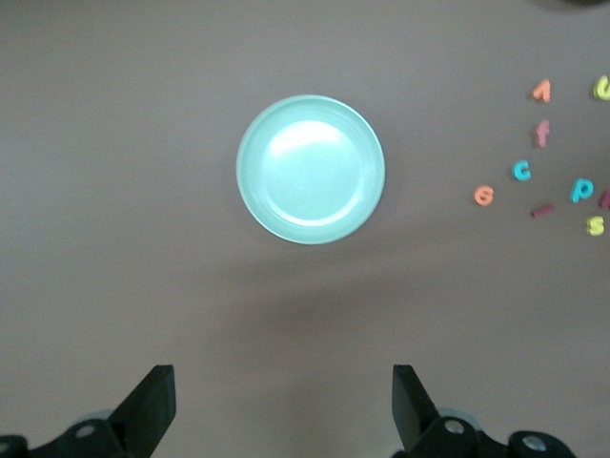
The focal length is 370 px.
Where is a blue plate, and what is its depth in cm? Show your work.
Pixel: (312, 167)
Edge pixels: (236, 169), (384, 169)
Size in the image = 384 − 236 = 148 px
Actual size ≈ 19.8 cm
Depth = focal length × actual size ÷ size in the image = 370 × 19.8 ÷ 148 = 49.5 cm
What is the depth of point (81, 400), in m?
0.581
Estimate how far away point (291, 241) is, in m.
0.535
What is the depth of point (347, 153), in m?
0.505
